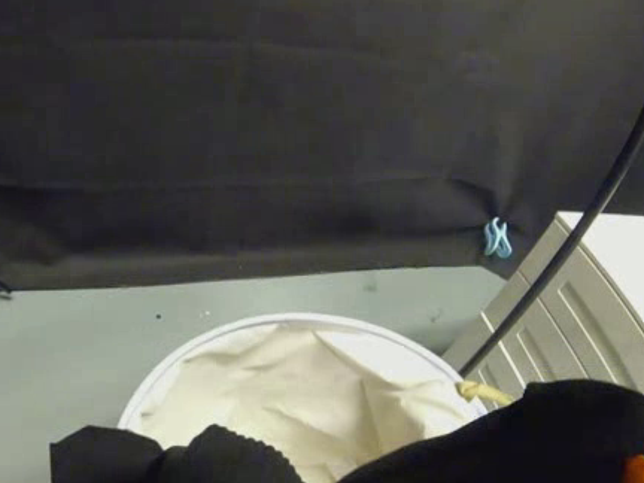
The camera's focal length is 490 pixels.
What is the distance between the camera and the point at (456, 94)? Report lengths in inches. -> Approximately 37.3 in.
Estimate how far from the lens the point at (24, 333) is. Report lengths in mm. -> I'd say 852 mm.
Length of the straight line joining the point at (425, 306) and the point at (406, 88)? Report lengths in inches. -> Estimated: 25.7 in.
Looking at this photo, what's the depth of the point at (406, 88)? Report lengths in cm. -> It's roughly 89.9 cm from the lens.
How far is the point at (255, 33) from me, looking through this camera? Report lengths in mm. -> Looks like 719 mm.
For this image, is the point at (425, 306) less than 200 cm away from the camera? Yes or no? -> Yes
